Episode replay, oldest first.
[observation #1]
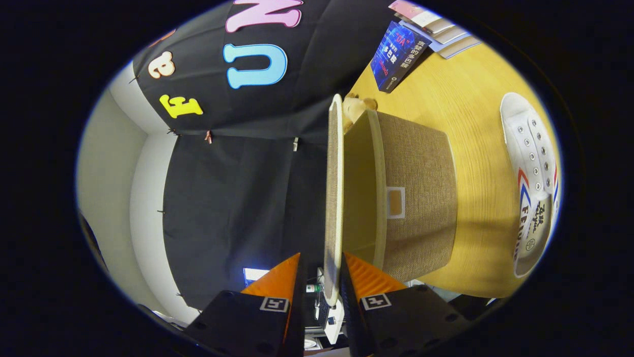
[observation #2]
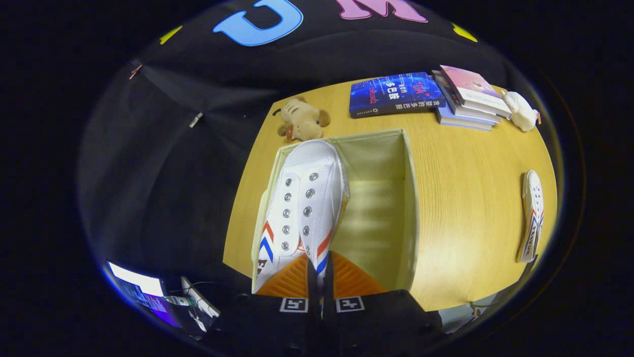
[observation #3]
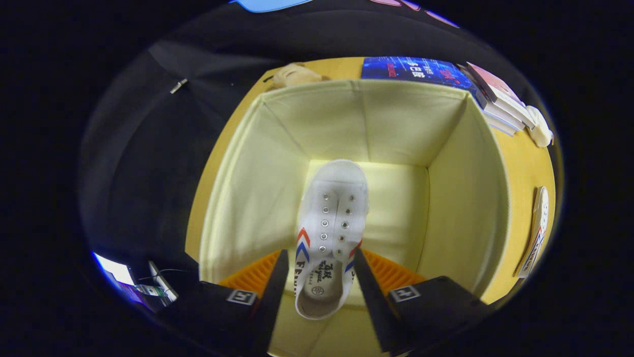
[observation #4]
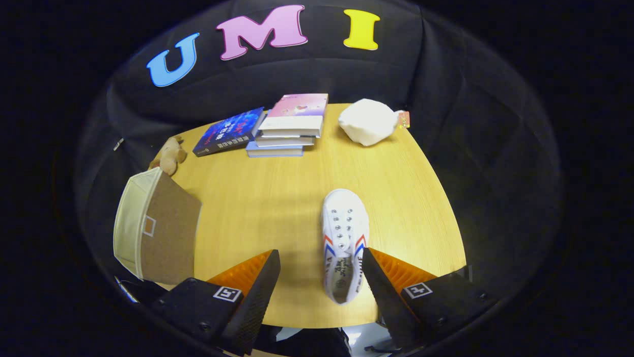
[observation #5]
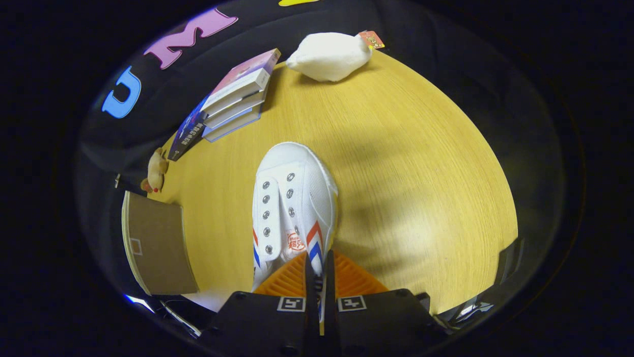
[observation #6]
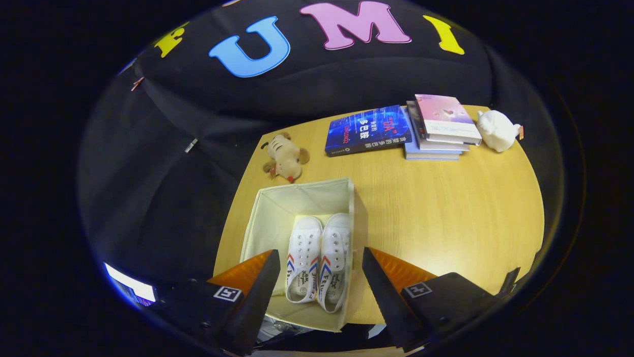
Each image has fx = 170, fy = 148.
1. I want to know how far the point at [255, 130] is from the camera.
35.7 inches.
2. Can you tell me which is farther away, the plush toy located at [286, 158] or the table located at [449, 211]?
The plush toy sits farther back.
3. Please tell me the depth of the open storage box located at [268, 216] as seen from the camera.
The depth is 13.3 inches.
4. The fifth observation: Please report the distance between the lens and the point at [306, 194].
5.8 inches from the camera.
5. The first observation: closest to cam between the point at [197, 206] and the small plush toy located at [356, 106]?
Pretty sure it's the small plush toy located at [356, 106].
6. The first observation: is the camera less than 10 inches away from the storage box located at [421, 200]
yes
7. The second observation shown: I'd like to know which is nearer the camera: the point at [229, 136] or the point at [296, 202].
The point at [296, 202] is nearer.
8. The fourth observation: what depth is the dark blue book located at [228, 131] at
Maybe 18.9 inches.
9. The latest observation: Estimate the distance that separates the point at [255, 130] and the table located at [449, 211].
Approximately 39.4 inches.
